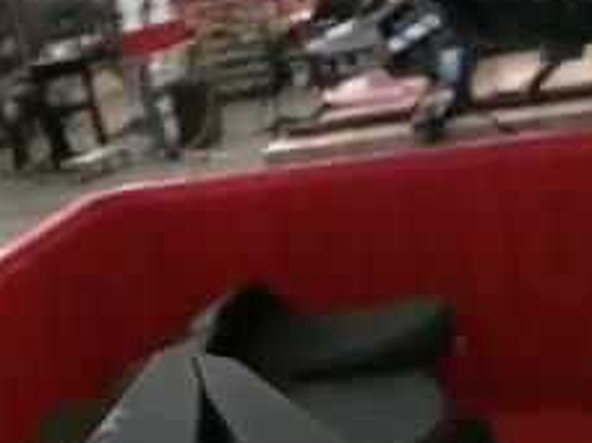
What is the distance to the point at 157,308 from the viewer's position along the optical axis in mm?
683

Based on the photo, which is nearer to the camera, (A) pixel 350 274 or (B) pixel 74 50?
(A) pixel 350 274

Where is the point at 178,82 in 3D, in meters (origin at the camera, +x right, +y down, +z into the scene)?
(-0.848, -0.984, 5.963)

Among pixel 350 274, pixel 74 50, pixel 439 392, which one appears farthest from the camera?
pixel 74 50

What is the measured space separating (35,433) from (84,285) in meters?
0.130

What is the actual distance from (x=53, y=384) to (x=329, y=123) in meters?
1.583

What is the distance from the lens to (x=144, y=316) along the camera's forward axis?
67.9 cm

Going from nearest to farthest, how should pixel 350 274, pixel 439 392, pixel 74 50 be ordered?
pixel 439 392 < pixel 350 274 < pixel 74 50

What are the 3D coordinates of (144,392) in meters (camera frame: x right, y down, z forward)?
(-0.016, 0.018, 0.089)

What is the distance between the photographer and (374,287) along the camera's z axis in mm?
644

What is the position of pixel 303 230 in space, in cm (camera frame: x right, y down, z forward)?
(0.2, 0.7, 64.3)

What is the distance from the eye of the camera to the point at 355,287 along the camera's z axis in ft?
2.123

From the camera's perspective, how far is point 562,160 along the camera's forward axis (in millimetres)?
589

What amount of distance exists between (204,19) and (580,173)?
18.635 feet

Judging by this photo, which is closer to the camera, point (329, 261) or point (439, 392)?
point (439, 392)

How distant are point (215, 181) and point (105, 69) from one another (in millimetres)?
5639

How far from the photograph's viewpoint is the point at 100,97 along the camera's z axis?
19.824 ft

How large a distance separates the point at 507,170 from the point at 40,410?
34.9 centimetres

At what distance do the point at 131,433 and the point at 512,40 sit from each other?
67.5 centimetres

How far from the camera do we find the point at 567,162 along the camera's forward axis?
0.589m

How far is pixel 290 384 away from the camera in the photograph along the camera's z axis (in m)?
0.509

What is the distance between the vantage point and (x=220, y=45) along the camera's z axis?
6.072m
